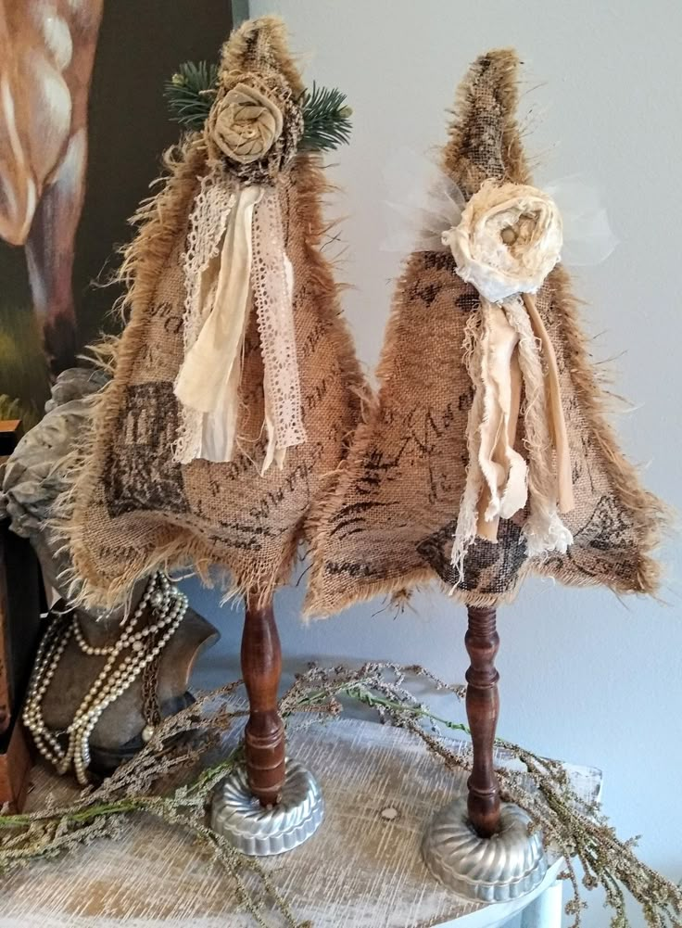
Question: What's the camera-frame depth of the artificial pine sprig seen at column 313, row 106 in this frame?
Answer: 66.8 cm

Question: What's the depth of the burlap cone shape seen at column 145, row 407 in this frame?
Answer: 69.3 cm

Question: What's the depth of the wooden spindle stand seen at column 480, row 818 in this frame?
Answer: 78.4 cm

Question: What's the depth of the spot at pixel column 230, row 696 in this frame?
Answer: 97.2 cm

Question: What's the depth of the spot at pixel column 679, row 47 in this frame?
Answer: 78.4 cm

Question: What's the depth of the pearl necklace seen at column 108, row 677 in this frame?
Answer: 85.2 cm

